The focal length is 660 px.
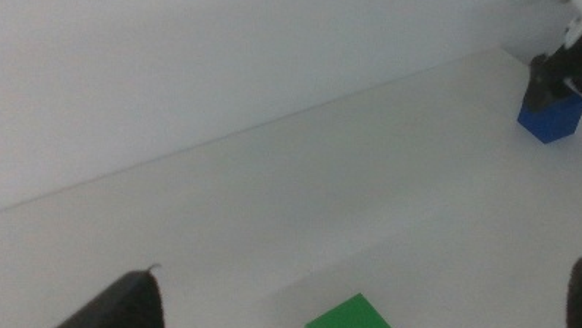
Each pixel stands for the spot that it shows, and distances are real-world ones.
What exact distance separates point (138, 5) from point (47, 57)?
93mm

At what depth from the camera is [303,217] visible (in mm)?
708

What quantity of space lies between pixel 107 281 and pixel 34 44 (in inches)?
8.79

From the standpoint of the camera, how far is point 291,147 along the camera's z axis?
2.596ft

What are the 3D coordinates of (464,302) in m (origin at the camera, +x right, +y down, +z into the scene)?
(0.163, 0.130, 0.617)

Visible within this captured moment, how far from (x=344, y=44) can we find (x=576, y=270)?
71.0cm

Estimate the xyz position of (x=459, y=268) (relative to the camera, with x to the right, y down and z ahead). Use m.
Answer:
(0.166, 0.103, 0.646)

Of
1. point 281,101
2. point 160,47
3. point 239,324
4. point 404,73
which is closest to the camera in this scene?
point 239,324

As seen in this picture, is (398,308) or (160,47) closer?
(398,308)

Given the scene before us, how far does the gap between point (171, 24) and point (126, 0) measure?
0.179 ft

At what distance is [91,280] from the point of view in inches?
24.96

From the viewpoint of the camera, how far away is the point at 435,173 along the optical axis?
75.0 centimetres

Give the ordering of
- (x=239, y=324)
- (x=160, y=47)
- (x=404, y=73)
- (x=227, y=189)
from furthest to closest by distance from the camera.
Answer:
(x=404, y=73) > (x=227, y=189) > (x=160, y=47) > (x=239, y=324)

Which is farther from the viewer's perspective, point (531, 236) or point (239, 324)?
point (531, 236)

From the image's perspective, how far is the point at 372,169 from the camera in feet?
2.487

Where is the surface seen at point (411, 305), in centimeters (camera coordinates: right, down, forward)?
(11.3, 13.2, 61.7)

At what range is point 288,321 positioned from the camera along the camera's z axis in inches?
24.09

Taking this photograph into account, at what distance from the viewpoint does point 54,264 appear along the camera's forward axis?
2.121 feet

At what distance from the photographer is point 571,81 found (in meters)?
0.692

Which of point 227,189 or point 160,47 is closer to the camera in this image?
point 160,47

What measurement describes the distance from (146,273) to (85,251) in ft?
1.889

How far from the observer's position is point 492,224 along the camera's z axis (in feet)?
2.254

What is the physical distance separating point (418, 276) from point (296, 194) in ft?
0.555
